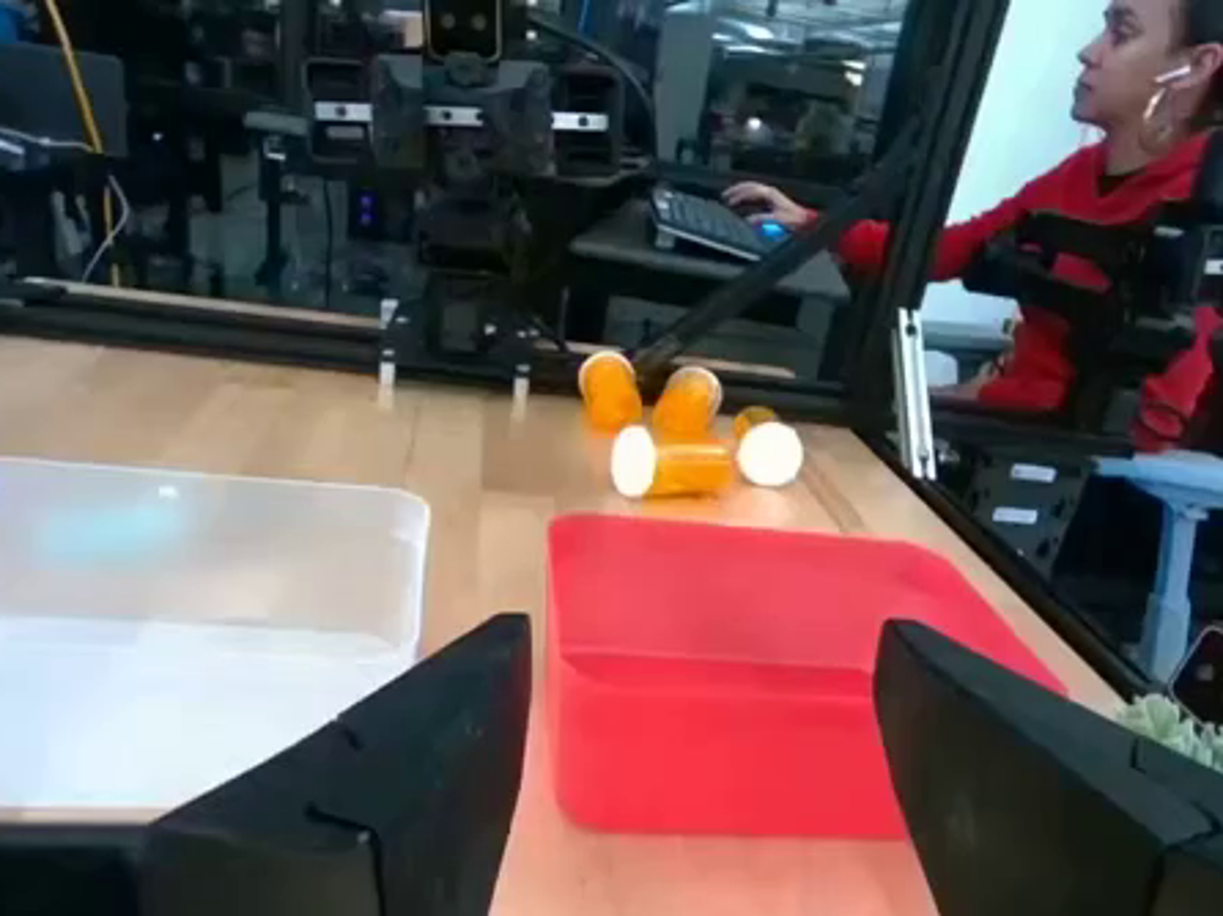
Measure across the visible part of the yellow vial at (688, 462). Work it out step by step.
True size ~ 8.5 cm
Opposite edges: (612, 462), (733, 462)
Apparent size = 733 - 612 = 121 px
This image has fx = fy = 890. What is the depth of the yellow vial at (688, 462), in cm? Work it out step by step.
Depth = focal length * true size / apparent size = 890 * 8.5 / 121 = 62.5 cm
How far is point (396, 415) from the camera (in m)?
0.660
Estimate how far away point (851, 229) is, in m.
0.807
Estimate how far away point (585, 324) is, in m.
1.106
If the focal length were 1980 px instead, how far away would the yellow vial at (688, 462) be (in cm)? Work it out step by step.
Depth = focal length * true size / apparent size = 1980 * 8.5 / 121 = 139.1 cm
